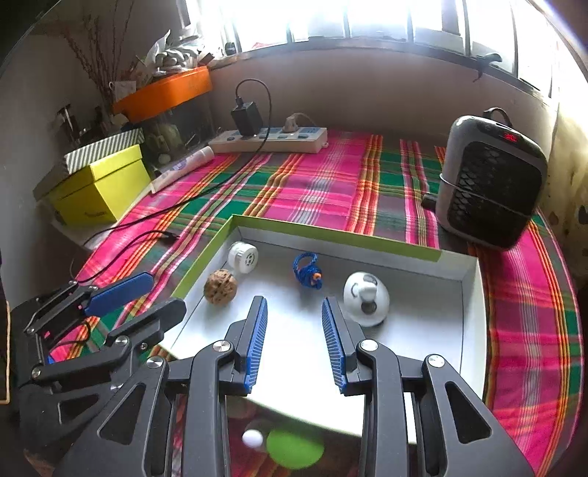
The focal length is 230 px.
Question: When rendering a z-buffer whose values increase with distance from the camera, which has the smaller value, the white round gadget or the white ball?
[1] the white round gadget [2] the white ball
Answer: 2

Question: Suppose someone mistakenly exchanged the positions of the brown walnut and the white round gadget. Would the brown walnut end up on the left or right of the white round gadget from this camera's view?
[1] left [2] right
Answer: 2

Question: Listing the white round gadget and the white ball by position from left to right, someone accidentally reversed the order. Which ended up first, the white ball or the white round gadget?
[1] the white round gadget [2] the white ball
Answer: 1

